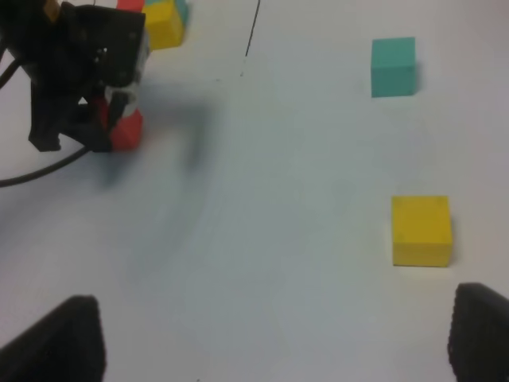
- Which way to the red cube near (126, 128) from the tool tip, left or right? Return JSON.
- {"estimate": "left"}
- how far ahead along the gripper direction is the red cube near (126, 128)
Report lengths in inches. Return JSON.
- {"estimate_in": 13.8}
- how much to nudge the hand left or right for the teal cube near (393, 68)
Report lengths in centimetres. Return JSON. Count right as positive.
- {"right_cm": 13.0}
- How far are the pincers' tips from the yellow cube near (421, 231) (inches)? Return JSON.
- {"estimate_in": 9.5}
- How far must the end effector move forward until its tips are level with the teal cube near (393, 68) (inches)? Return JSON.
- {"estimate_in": 13.4}
